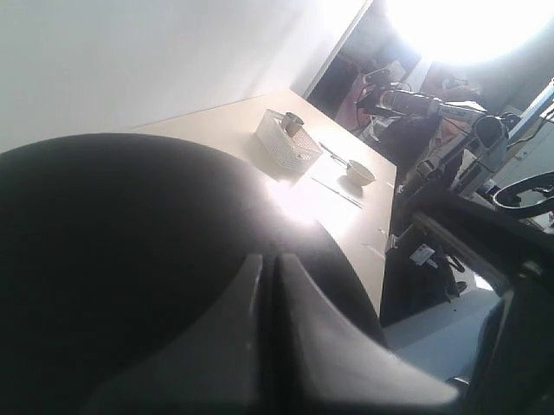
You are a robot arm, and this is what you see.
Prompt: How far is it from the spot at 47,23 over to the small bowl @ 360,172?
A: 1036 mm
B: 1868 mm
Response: A: 1036 mm

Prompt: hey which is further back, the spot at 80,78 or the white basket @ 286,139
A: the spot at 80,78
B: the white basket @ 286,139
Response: B: the white basket @ 286,139

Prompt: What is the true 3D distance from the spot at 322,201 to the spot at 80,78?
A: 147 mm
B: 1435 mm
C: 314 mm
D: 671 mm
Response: D: 671 mm

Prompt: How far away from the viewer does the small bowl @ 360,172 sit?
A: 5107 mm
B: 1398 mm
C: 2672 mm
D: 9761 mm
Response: B: 1398 mm

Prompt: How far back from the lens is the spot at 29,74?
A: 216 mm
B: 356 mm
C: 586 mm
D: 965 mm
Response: C: 586 mm

